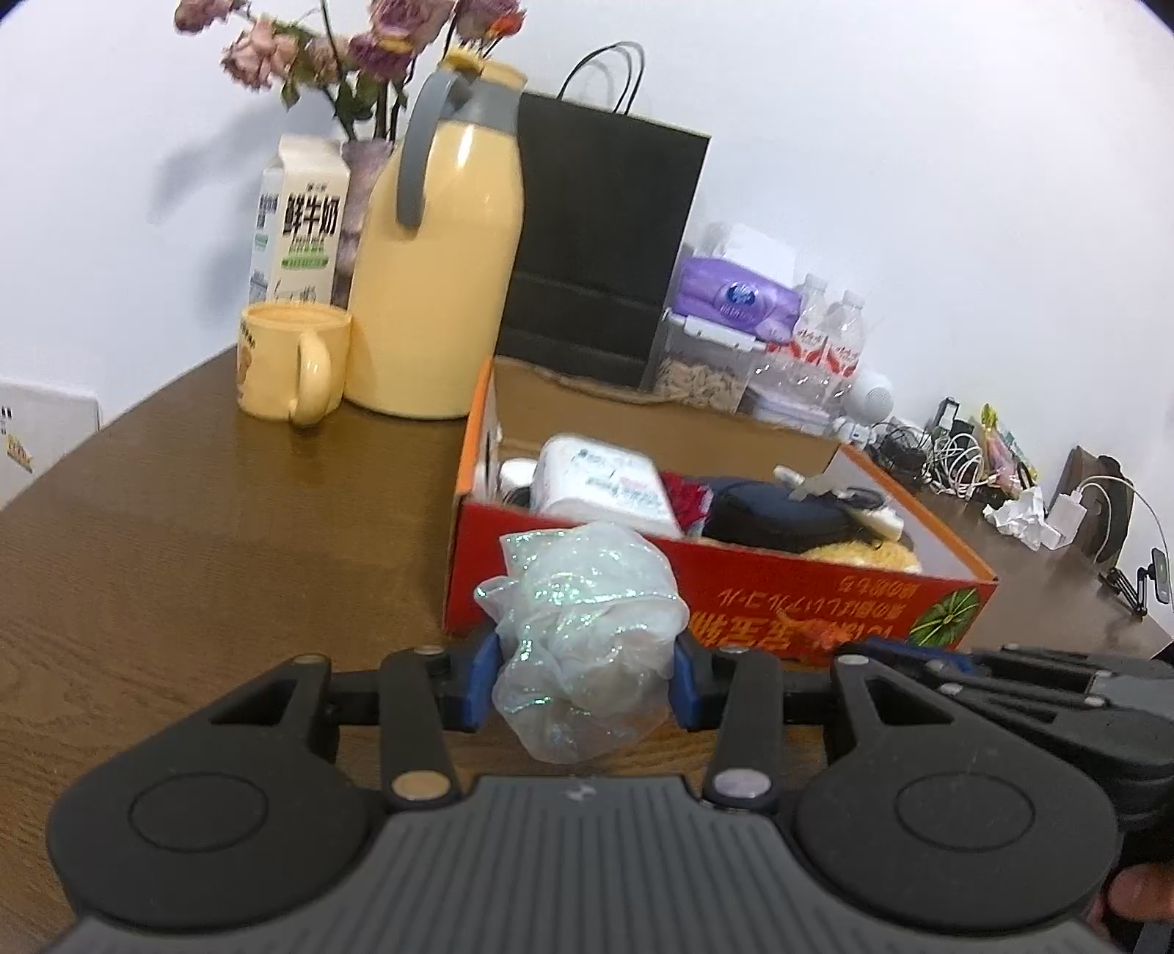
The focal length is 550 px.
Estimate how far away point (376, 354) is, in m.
0.414
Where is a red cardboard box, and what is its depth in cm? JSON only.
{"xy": [829, 601], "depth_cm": 24.7}
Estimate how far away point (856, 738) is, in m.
0.066
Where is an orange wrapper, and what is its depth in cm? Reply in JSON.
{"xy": [819, 637], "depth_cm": 26.1}
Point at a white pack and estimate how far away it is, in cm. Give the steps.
Position in the image: (608, 483)
Edge pixels: (534, 470), (667, 496)
Apparent span = sqrt((667 - 534)**2 + (496 - 470)**2) = 136 px
True span ~ 6.4 cm
Depth = focal length * true span / apparent span = 550 * 6.4 / 136 = 25.9 cm
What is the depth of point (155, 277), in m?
0.554
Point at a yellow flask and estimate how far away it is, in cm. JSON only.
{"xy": [439, 257], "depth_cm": 38.6}
